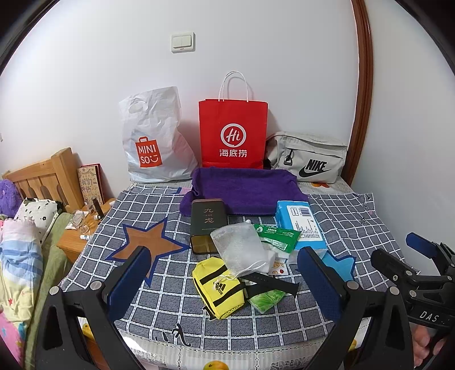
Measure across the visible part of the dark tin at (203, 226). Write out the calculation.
True size ≈ 6.5 cm
Endpoints: (190, 226), (221, 226)
Size in the image = 221 − 190 = 31 px
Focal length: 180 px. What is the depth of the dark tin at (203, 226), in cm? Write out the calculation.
Depth = focal length × true size / size in the image = 180 × 6.5 / 31 = 37.7 cm
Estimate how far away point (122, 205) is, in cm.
48.0
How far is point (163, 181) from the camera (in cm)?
58.4
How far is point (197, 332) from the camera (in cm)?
22.0
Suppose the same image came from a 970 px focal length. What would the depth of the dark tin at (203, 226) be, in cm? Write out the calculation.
Depth = focal length × true size / size in the image = 970 × 6.5 / 31 = 203.4 cm
